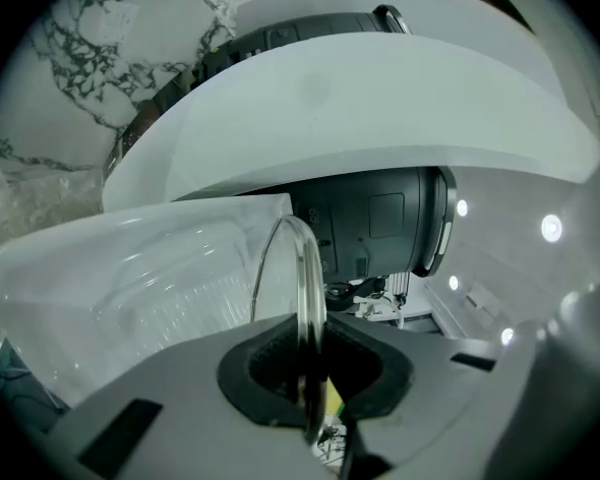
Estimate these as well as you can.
1. Looking at this photo, what's the depth of point <411, 308>? Tell me briefly.
That's 414.5 cm.
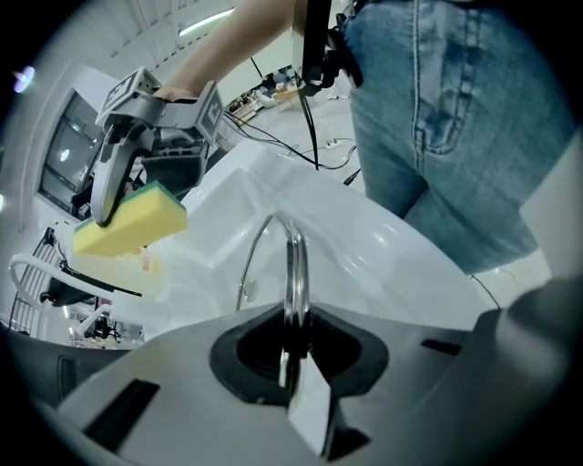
2. Looking at this photo, what's the depth of point <178, 280>? Tell me briefly.
That's 25.8 cm.
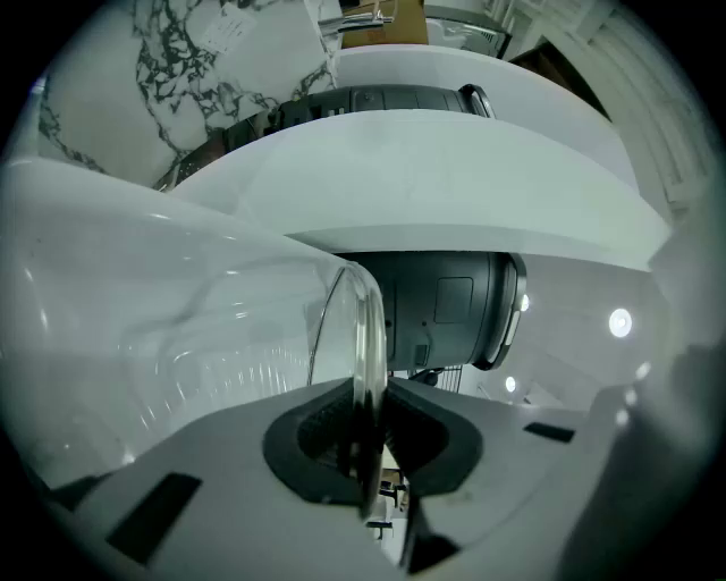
3. Looking at this photo, what's the depth of point <335, 148>? Tell me briefly.
That's 22.0 cm.
